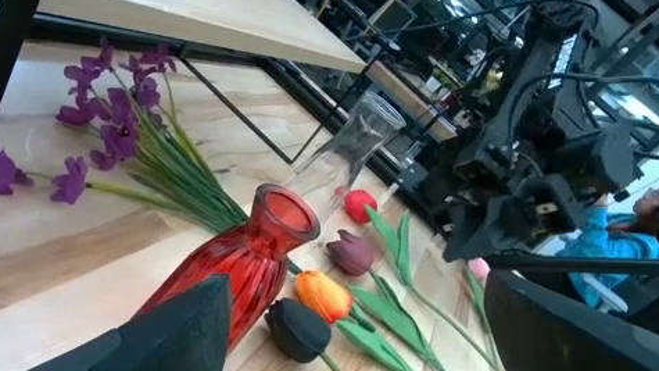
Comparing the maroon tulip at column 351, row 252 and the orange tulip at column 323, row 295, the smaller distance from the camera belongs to the orange tulip.
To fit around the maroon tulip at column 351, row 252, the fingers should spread 4.0 centimetres.
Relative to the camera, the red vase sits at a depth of 21.7 centimetres.
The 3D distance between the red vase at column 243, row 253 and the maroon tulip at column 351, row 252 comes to 21.8 centimetres.
